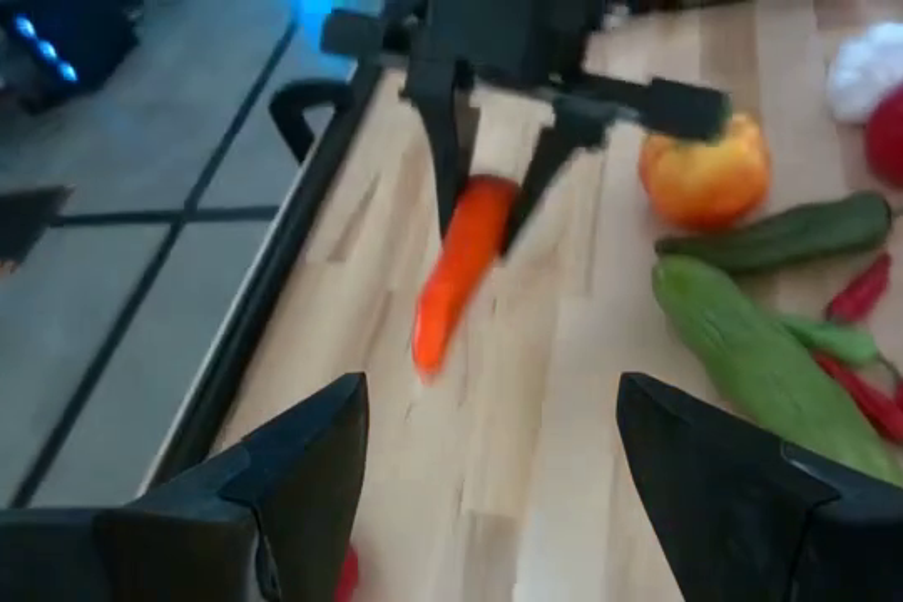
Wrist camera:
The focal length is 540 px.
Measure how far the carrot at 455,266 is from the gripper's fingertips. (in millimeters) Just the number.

137

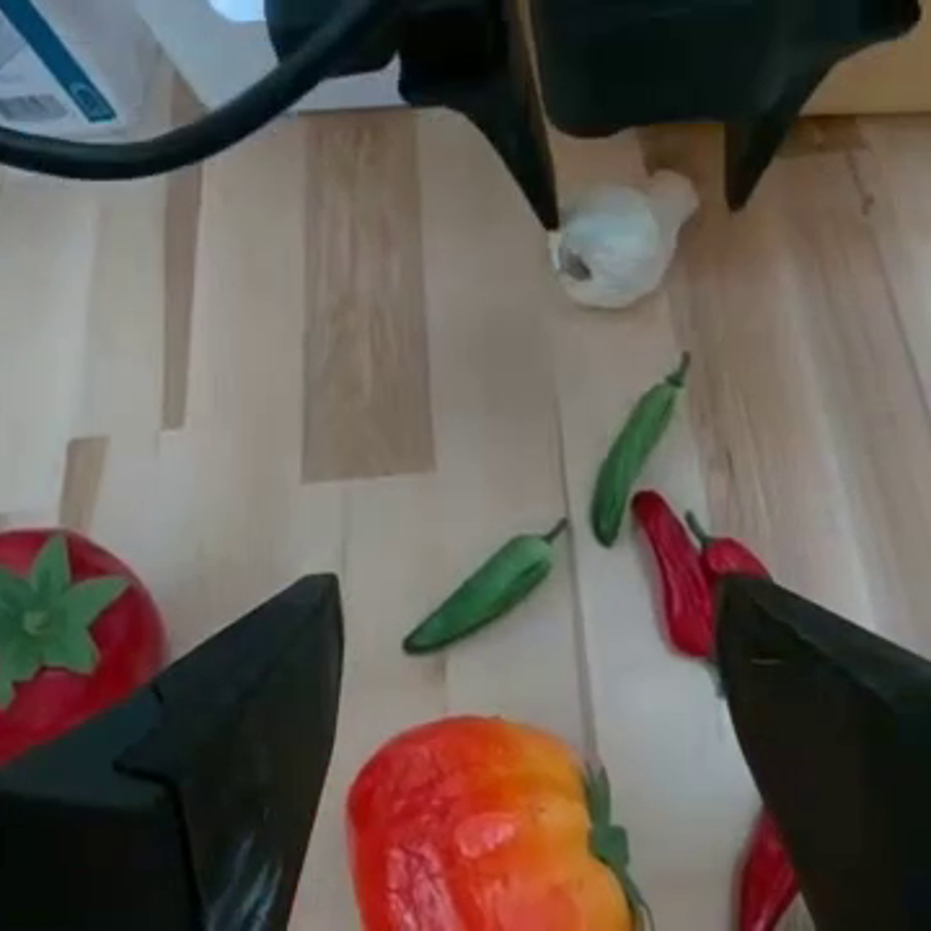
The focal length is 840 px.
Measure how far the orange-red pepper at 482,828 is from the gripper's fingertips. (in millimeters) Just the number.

91

